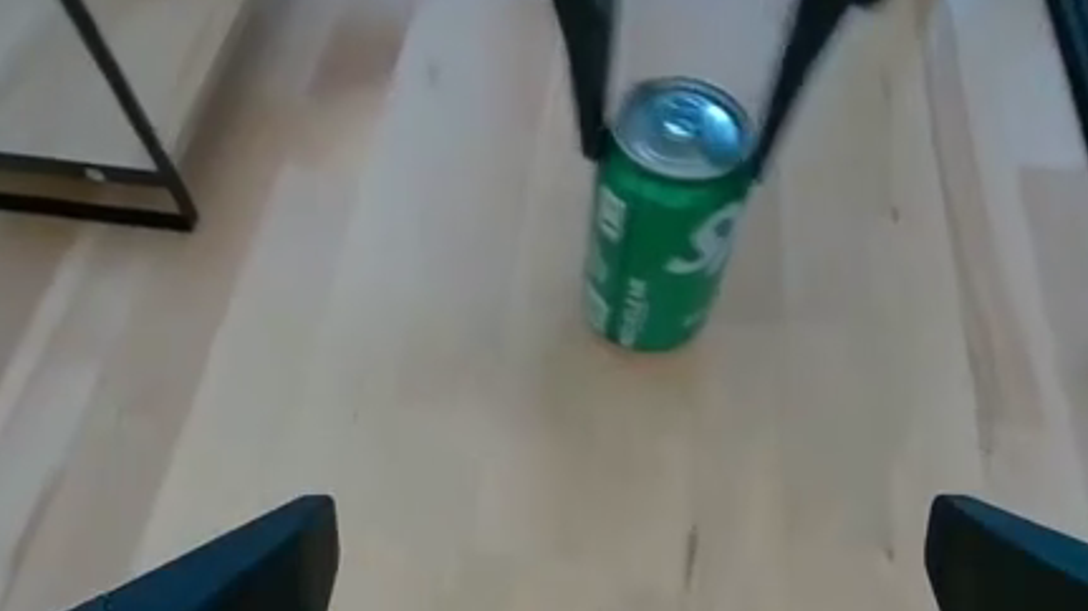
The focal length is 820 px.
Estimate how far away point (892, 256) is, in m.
0.445
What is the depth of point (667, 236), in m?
0.333
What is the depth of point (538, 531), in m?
0.364
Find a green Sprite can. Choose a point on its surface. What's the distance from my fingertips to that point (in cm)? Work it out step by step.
Where the fingertips would meet: pixel (623, 530), depth ~ 11.0 cm
Green Sprite can: pixel (672, 177), depth ~ 31.2 cm
Forward = object depth - fingertip depth = 31.2 - 11.0 = 20.2 cm
Right of the fingertips ~ 3.8 cm
Down from the fingertips ~ -9.9 cm
Total distance = sqrt(forward**2 + right**2 + down**2) = sqrt(20.2**2 + 3.8**2 + (-9.9)**2) = 22.8 cm
